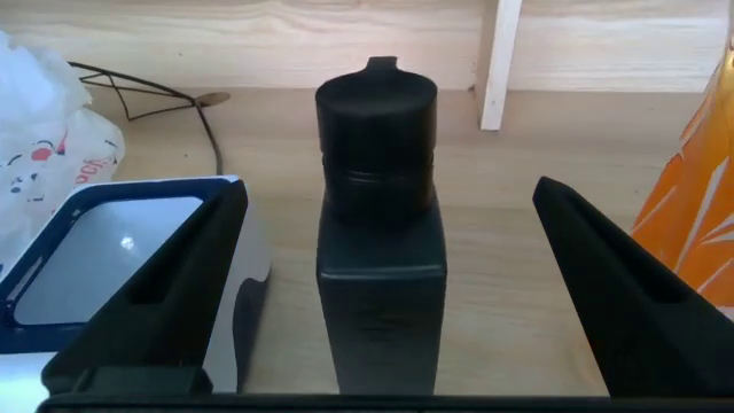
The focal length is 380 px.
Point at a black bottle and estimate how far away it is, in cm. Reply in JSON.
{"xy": [379, 230], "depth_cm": 10.5}
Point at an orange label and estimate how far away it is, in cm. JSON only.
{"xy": [700, 218], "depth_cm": 11.4}
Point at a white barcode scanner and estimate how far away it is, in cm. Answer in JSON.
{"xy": [115, 258], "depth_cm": 16.8}
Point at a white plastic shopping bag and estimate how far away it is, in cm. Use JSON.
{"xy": [47, 126], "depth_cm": 26.6}
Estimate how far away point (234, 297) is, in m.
0.174
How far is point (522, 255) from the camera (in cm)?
23.5
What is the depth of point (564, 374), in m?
0.177
